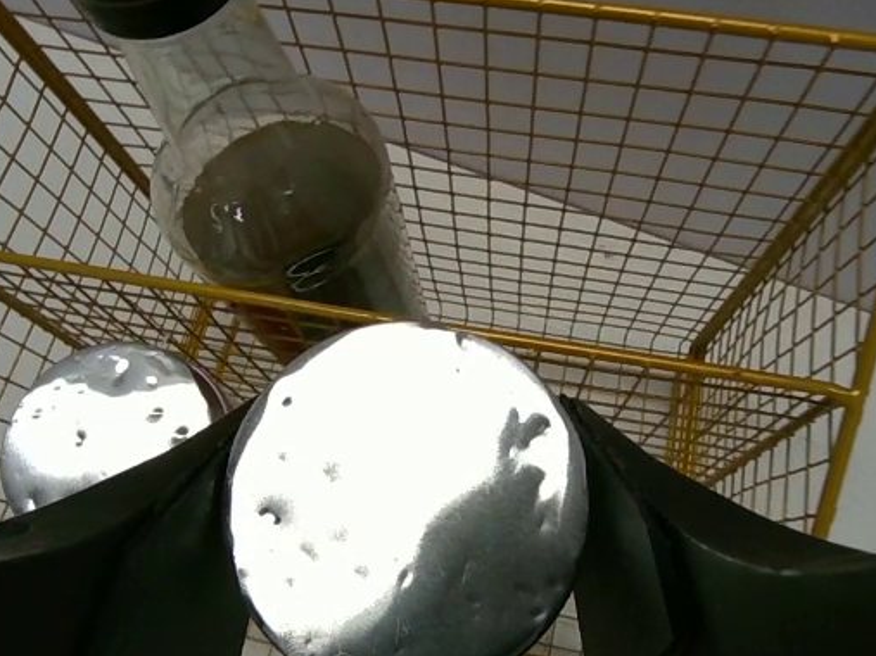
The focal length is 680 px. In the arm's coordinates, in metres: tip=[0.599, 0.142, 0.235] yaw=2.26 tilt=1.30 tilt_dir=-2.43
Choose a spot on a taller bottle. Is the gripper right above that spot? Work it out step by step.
Taller bottle: at (272, 185)
Where the gripper would land: (419, 413)
Offset right in the image ~ -0.036 m
Offset up in the image ~ 0.055 m
Image right, in the arm's axes = (cos(yaw), sin(yaw)) = (cos(2.26), sin(2.26)) = (-0.636, 0.772)
Image up, in the arm's axes = (-sin(yaw), cos(yaw)) = (-0.772, -0.636)
Move = offset right * image right + offset up * image up = -0.036 * (-0.636, 0.772) + 0.055 * (-0.772, -0.636) = (-0.020, -0.063) m
New position = tip + move = (0.599, 0.142) + (-0.020, -0.063) = (0.579, 0.079) m
Distance to move = sqrt((-0.020)**2 + (-0.063)**2) = 0.066 m
Lined up (within 0.02 m)? 0.066 >= 0.02, so no
